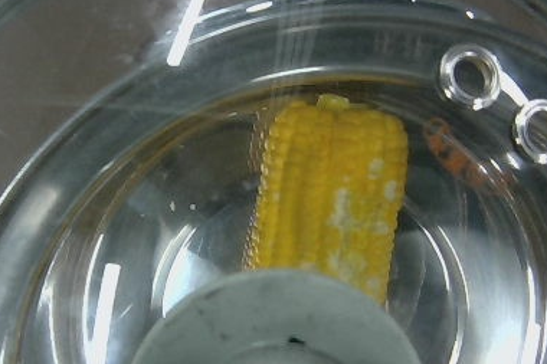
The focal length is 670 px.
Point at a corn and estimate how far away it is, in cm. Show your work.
Location: (336, 154)
Endpoints: (260, 183), (401, 206)
Apparent size = sqrt((401 - 260)^2 + (206 - 183)^2) = 143 px
Physical size ≈ 4.9 cm
Depth = focal length * physical size / apparent size = 670 * 4.9 / 143 = 23.0 cm
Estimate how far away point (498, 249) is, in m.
0.249
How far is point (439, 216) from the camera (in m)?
0.264
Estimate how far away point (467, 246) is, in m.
0.262
